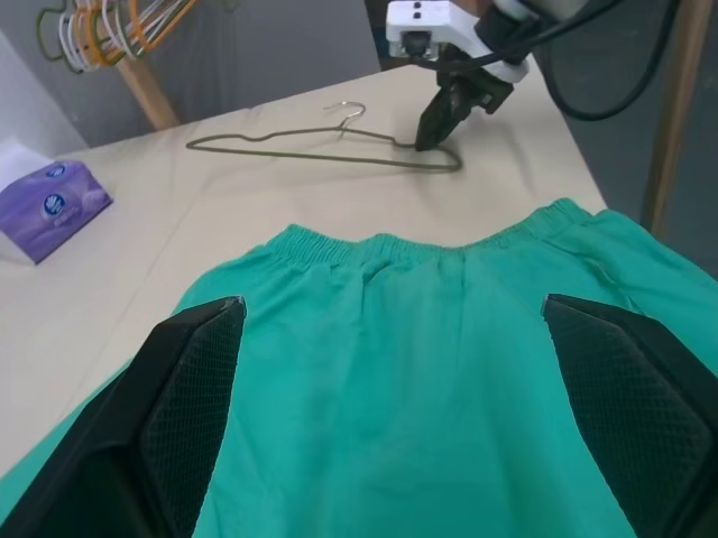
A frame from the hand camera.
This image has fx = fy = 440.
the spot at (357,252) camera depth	300 millimeters.
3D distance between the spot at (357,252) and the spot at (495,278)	98 millimeters.
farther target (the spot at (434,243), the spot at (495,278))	The spot at (434,243).
